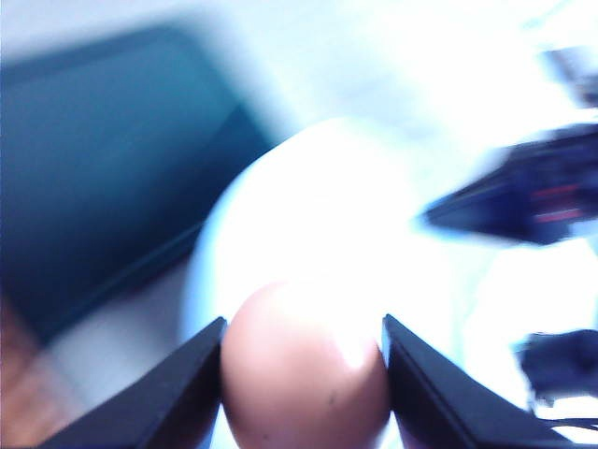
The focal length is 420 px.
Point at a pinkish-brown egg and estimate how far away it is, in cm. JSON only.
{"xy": [306, 379], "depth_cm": 8.8}
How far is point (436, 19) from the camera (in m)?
0.62
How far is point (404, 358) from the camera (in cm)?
10.0
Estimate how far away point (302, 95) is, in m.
0.41
